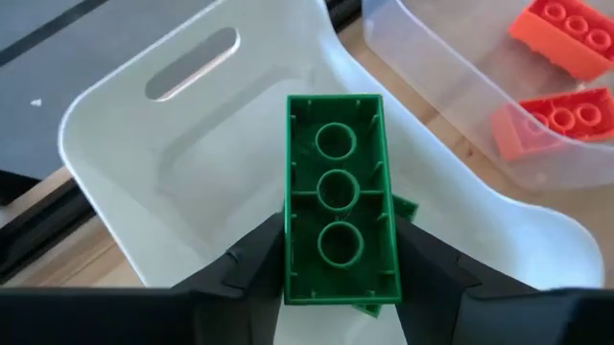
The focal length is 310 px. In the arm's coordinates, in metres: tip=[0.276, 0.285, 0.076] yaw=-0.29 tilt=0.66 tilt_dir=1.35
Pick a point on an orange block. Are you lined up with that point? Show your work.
Orange block: pixel (561, 28)
Spot straight below the gripper: (337, 229)
Gap right in the image: about 0.154 m
Gap up in the image: about 0.141 m
Image right, in the arm's axes = (cos(yaw), sin(yaw)) = (cos(-0.29), sin(-0.29)) = (0.958, -0.286)
Image up, in the arm's axes = (-sin(yaw), cos(yaw)) = (0.286, 0.958)
Move = gap right * image right + gap up * image up = 0.154 * (0.958, -0.286) + 0.141 * (0.286, 0.958) = (0.188, 0.091) m
New position = tip + move = (0.276, 0.285) + (0.188, 0.091) = (0.464, 0.376) m
Length of the move = sqrt(0.188^2 + 0.091^2) = 0.209 m
Lined up (within 0.02 m)? 0.209 >= 0.02, so no
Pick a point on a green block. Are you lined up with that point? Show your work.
Green block: pixel (342, 264)
Spot straight below the gripper: (337, 229)
Gap right in the image: about 0.001 m
Gap up in the image: about -0.012 m
Image right, in the arm's axes = (cos(yaw), sin(yaw)) = (cos(-0.29), sin(-0.29)) = (0.958, -0.286)
Image up, in the arm's axes = (-sin(yaw), cos(yaw)) = (0.286, 0.958)
Move = gap right * image right + gap up * image up = 0.001 * (0.958, -0.286) + (-0.012) * (0.286, 0.958) = (-0.002, -0.012) m
New position = tip + move = (0.276, 0.285) + (-0.002, -0.012) = (0.274, 0.273) m
Length of the move = sqrt((-0.002)^2 + (-0.012)^2) = 0.012 m
Lined up (within 0.02 m)? 0.012 < 0.02, so yes
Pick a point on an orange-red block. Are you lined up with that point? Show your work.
Orange-red block: pixel (574, 113)
Spot straight below the gripper: (337, 229)
Gap right in the image: about 0.148 m
Gap up in the image: about 0.078 m
Image right, in the arm's axes = (cos(yaw), sin(yaw)) = (cos(-0.29), sin(-0.29)) = (0.958, -0.286)
Image up, in the arm's axes = (-sin(yaw), cos(yaw)) = (0.286, 0.958)
Move = gap right * image right + gap up * image up = 0.148 * (0.958, -0.286) + 0.078 * (0.286, 0.958) = (0.164, 0.032) m
New position = tip + move = (0.276, 0.285) + (0.164, 0.032) = (0.440, 0.317) m
Length of the move = sqrt(0.164^2 + 0.032^2) = 0.167 m
Lined up (within 0.02 m)? 0.167 >= 0.02, so no
